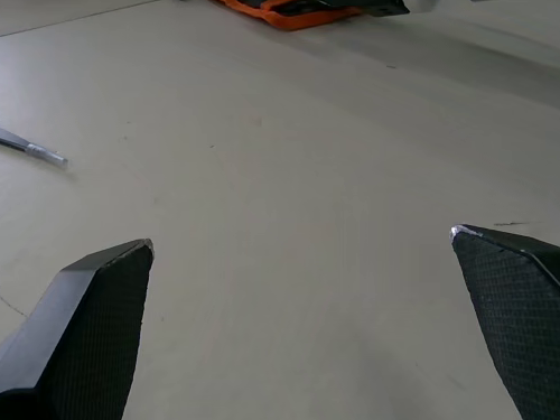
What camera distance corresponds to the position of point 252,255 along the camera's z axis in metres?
0.16

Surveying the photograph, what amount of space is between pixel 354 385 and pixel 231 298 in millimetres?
45

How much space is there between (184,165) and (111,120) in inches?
2.08

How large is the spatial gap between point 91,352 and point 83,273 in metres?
0.01

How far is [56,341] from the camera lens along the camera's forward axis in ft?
0.20

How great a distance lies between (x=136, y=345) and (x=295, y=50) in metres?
0.25

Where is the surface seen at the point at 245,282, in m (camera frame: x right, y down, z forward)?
(-0.012, 0.024, 0.147)

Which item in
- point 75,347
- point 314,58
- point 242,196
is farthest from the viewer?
point 314,58

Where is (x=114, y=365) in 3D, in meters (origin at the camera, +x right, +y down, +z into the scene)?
(-0.029, 0.027, 0.075)

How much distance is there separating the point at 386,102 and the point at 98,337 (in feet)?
0.71

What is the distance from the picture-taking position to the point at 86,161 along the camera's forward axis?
0.19m

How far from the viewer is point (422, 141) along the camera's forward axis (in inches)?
8.62

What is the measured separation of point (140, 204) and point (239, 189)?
40mm

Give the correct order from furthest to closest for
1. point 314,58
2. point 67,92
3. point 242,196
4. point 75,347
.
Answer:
point 314,58
point 67,92
point 242,196
point 75,347

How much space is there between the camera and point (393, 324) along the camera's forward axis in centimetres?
13.9

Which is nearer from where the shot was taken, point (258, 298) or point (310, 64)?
point (258, 298)

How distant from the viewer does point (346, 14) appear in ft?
1.13

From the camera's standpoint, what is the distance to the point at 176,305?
13.7 cm

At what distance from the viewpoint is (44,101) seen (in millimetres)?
222

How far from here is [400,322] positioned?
0.14 metres

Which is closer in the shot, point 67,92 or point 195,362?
point 195,362

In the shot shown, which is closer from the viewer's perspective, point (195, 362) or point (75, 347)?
point (75, 347)

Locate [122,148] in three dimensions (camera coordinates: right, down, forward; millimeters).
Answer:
(-72, -28, 196)
